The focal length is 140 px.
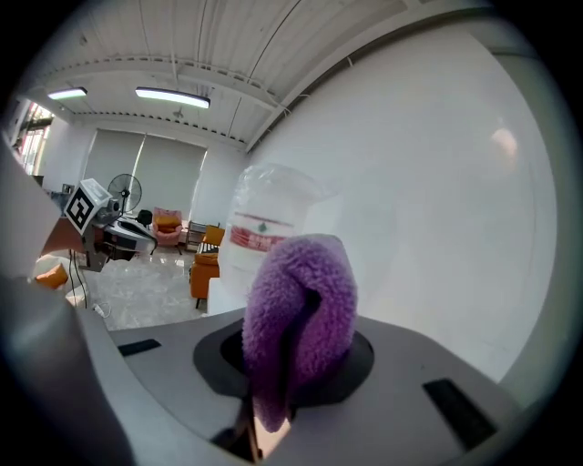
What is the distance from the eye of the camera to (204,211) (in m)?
3.113

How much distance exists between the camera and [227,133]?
8.811ft

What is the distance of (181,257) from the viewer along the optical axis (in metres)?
2.420

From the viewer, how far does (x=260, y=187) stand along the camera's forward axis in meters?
0.399

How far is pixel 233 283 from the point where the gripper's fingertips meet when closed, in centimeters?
39.5

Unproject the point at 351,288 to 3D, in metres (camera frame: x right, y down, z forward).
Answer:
(0.031, 0.027, 0.063)

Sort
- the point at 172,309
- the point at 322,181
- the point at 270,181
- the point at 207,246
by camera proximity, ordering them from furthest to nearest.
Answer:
the point at 207,246 > the point at 172,309 > the point at 322,181 > the point at 270,181

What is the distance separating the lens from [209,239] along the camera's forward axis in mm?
2622

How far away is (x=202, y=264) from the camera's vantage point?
126.6 cm

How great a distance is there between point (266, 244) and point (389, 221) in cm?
47.0

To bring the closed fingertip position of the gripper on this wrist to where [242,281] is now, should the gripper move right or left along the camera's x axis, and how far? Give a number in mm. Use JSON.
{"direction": "left", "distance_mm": 148}

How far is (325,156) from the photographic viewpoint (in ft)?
2.810

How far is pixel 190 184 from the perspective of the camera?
9.468 feet

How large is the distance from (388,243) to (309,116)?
56.00 inches

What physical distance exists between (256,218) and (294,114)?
188.9 centimetres

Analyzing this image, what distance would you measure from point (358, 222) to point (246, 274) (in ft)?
1.691

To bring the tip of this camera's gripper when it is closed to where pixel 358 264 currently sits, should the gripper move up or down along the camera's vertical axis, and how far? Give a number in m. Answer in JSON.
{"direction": "down", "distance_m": 0.076}

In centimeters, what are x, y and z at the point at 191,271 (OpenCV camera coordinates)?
(-102.9, 39.0, 123.4)

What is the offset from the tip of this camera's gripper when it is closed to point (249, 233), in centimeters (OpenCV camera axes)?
(-11.5, -5.6, 29.2)

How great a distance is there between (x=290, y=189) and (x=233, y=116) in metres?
2.941

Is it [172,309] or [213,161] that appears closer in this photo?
[172,309]

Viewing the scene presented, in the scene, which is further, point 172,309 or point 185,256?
point 185,256

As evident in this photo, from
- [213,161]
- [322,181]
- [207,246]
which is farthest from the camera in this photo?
[213,161]

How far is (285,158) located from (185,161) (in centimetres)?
301.5

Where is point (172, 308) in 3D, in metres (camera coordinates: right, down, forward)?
(-1.296, 0.824, 1.126)

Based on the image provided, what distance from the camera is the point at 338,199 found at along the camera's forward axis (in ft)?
2.329

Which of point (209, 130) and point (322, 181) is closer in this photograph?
point (322, 181)
